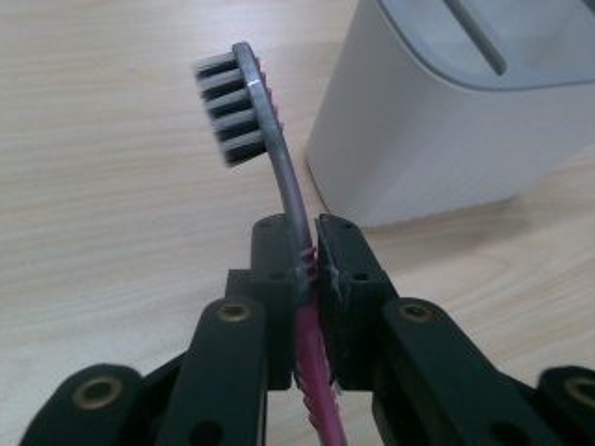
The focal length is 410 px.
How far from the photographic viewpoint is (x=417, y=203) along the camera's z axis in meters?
0.222

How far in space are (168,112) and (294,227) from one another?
7.06 inches

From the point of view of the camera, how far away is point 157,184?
0.710 ft

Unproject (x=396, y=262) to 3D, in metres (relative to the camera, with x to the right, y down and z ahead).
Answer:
(0.055, 0.022, 0.232)

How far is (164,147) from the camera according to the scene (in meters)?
0.228

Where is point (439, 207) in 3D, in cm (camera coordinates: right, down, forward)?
(8.2, -0.9, 24.2)

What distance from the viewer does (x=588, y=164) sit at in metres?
0.316

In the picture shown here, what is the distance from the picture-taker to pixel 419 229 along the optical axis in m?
0.247

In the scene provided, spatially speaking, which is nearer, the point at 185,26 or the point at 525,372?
the point at 525,372

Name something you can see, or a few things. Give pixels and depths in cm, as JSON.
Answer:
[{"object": "bristles", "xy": [229, 106], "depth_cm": 9.6}, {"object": "white holder", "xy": [465, 119], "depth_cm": 15.3}]

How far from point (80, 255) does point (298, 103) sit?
0.543ft

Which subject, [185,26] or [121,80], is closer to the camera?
[121,80]

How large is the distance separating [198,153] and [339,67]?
94 millimetres

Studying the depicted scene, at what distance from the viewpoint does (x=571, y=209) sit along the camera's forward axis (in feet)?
0.949

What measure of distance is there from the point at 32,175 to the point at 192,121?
0.093 metres

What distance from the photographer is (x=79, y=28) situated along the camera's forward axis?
25.6 cm

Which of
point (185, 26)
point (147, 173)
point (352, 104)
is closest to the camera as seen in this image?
point (352, 104)

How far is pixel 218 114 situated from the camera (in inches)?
3.79
